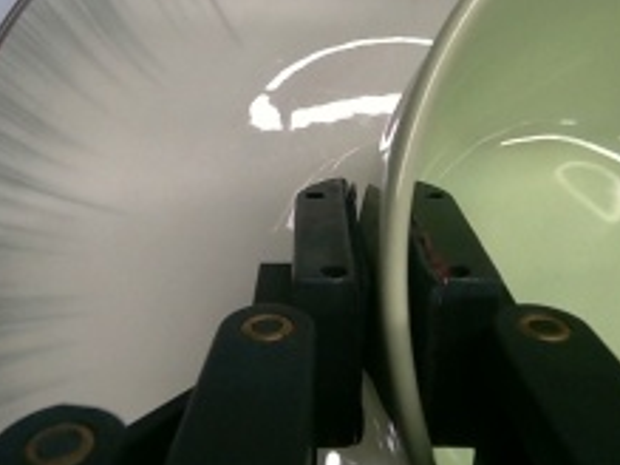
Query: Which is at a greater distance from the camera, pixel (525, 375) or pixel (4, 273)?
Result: pixel (4, 273)
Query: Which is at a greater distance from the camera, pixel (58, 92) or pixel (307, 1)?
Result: pixel (307, 1)
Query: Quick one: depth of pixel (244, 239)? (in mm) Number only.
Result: 131
